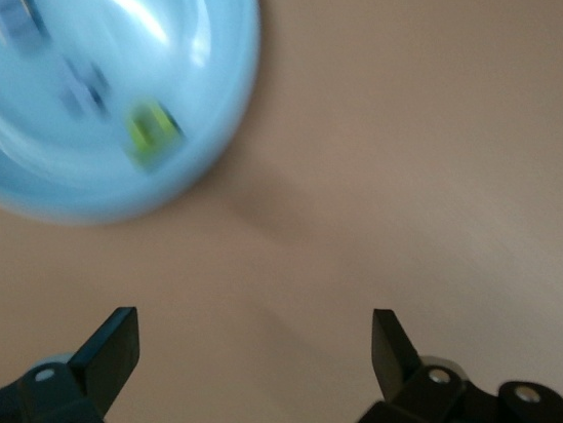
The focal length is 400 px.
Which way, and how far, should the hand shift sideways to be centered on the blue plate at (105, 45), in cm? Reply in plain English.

Taken left-right from the claw, the blue plate is located 8.6 centimeters left.

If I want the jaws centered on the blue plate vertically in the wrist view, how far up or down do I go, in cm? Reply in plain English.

The gripper's vertical error to the blue plate, expressed in its own frame, is 13.2 centimeters up.

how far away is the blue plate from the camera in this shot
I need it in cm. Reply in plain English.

The blue plate is at a depth of 21.8 centimeters.

